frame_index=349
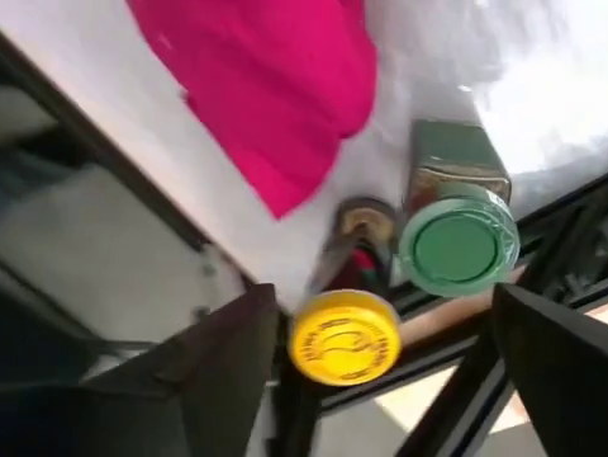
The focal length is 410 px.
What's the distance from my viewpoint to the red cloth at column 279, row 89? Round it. 0.18m
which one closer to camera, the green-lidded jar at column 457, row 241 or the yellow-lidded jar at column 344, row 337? The green-lidded jar
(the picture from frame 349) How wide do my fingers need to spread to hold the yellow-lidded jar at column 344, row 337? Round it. 0.05m
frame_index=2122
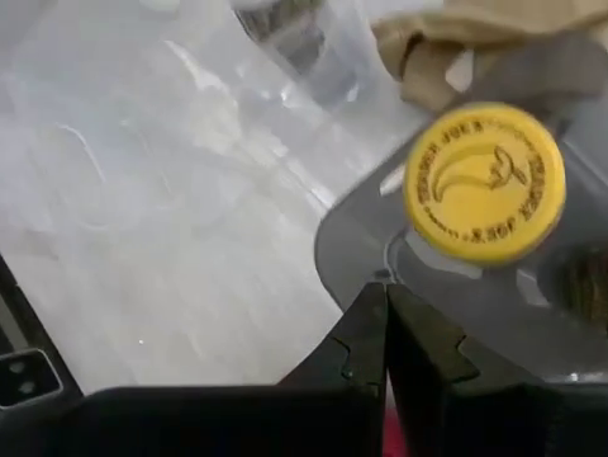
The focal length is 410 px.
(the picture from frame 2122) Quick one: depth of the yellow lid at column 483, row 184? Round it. 0.12m
